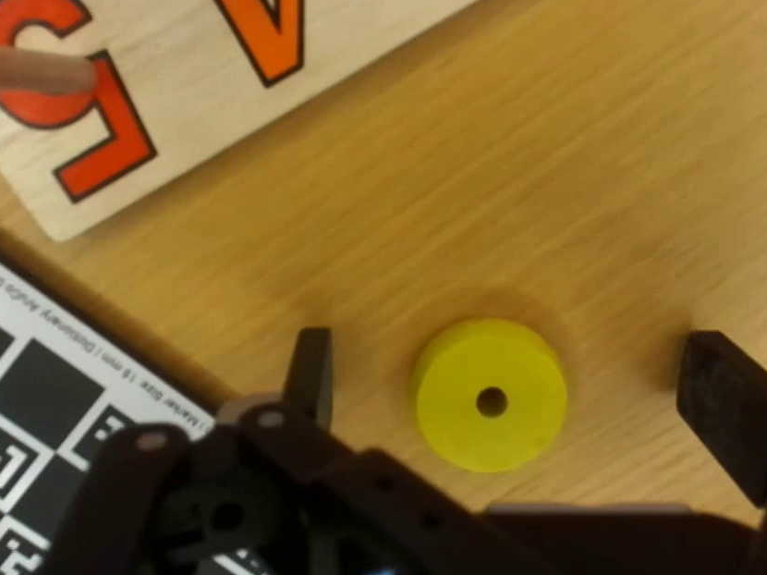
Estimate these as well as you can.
**Question:** To get to the yellow disc seen at <487, 384> in this view, which way must the wooden number board seen at <213, 48> slide, left or right?
**Answer:** Right.

**Question:** Suppose the fingers open to 0.6 in. Is the yellow disc seen at <487, 384> narrow enough to slip between them? Answer yes or no.
**Answer:** No.

**Question:** Image question: is the yellow disc seen at <487, 384> up or down from the wooden number board seen at <213, 48>?
**Answer:** Down.

